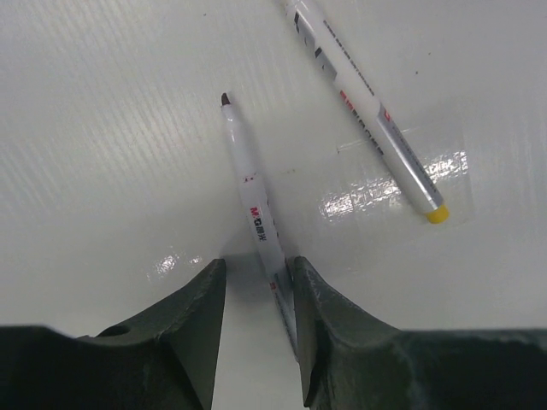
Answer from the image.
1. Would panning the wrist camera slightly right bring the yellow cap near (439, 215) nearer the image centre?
yes
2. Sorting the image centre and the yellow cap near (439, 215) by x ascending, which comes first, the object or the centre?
the centre
